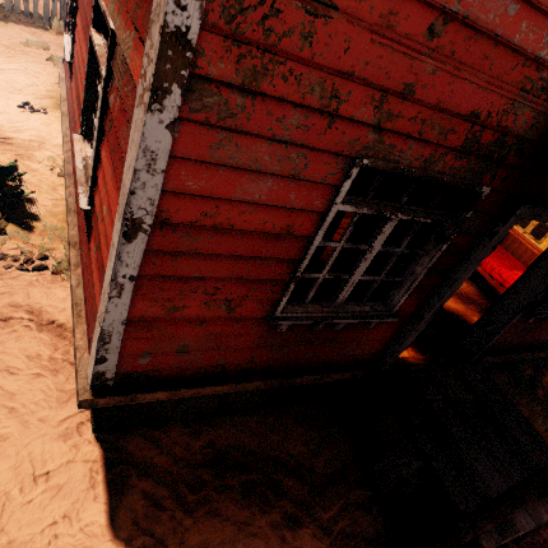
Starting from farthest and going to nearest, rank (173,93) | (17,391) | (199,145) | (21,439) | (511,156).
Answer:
(17,391) > (21,439) > (511,156) > (199,145) > (173,93)

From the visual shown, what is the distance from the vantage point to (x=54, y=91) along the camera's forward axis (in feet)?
28.9

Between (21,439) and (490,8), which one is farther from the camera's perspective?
(21,439)

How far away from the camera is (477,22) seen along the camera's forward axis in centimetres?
231

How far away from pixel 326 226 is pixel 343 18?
1279mm

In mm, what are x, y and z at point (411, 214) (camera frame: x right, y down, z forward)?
(1049, -457, 3191)

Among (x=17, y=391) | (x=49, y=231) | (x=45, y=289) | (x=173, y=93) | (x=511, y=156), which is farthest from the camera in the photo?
(x=49, y=231)

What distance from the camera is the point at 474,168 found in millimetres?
3162

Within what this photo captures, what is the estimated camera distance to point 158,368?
11.1 ft

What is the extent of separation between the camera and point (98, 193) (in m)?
3.30

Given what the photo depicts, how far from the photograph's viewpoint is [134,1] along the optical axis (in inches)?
90.1

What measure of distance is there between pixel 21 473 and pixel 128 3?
12.3ft

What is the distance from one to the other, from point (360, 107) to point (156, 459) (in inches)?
142

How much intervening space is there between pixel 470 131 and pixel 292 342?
2.25 meters

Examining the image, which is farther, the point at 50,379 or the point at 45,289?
the point at 45,289

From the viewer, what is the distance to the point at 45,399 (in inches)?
157

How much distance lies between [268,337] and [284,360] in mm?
485

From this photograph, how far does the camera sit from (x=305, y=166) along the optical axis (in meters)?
2.54

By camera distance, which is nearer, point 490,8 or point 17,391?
point 490,8

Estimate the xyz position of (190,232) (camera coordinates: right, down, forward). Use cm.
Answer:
(-53, -26, 256)

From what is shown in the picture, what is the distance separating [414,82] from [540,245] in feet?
22.6

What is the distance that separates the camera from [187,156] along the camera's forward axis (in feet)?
7.18

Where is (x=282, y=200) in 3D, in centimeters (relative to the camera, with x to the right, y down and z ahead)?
(5, -48, 265)
